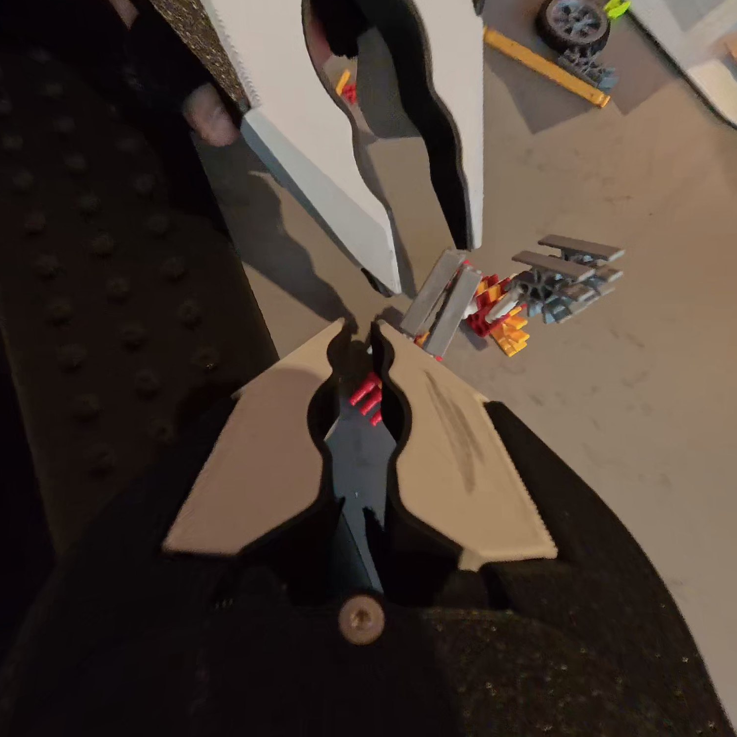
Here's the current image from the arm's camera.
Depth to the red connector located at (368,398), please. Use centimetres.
17.6 centimetres
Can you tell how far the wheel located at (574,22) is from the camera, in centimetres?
24.6 centimetres
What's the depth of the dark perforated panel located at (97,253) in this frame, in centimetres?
16.6 centimetres
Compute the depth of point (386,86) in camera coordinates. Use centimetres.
13.6 centimetres
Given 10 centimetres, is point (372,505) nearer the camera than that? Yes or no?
no
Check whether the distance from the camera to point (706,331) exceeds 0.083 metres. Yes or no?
yes
